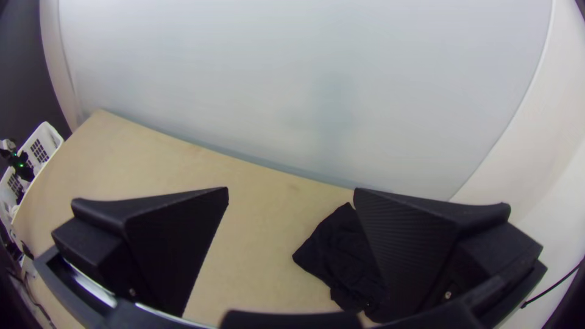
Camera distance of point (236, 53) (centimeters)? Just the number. 43
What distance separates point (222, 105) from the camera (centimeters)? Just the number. 53
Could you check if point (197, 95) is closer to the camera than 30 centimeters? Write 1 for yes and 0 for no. 0
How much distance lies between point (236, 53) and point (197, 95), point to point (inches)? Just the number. 7
